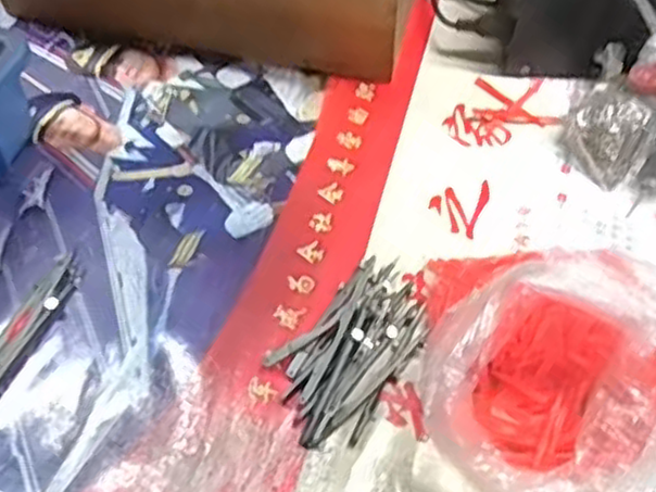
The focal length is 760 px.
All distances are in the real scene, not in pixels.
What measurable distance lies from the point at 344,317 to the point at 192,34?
0.296 m

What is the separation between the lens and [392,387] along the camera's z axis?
468mm

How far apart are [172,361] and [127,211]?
131 mm

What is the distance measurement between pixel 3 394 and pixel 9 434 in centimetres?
2.8

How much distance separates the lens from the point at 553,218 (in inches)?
21.44

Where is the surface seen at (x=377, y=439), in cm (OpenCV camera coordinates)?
(3.0, 11.6, 44.7)

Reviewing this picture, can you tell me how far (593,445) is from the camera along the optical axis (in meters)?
0.408

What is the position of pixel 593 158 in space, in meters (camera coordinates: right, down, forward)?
(0.195, -0.064, 0.553)

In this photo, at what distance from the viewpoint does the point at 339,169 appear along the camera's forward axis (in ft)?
1.894

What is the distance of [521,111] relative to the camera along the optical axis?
0.606 metres

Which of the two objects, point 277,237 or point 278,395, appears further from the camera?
point 277,237

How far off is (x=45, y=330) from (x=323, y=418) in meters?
0.193

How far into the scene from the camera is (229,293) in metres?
0.514

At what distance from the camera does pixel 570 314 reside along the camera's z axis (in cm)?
45.9

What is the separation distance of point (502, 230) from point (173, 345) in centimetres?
24.1

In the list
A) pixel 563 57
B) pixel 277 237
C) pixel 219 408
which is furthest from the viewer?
pixel 563 57

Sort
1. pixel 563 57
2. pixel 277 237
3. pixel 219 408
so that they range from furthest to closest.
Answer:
pixel 563 57, pixel 277 237, pixel 219 408

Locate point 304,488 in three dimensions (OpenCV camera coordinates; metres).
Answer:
(-0.013, 0.140, 0.431)

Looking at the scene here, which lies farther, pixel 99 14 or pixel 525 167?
pixel 99 14

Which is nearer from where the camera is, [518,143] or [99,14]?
[518,143]

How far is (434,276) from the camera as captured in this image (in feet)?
1.684

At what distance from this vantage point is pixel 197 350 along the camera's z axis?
0.488 m

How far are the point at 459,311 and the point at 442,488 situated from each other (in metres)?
0.105
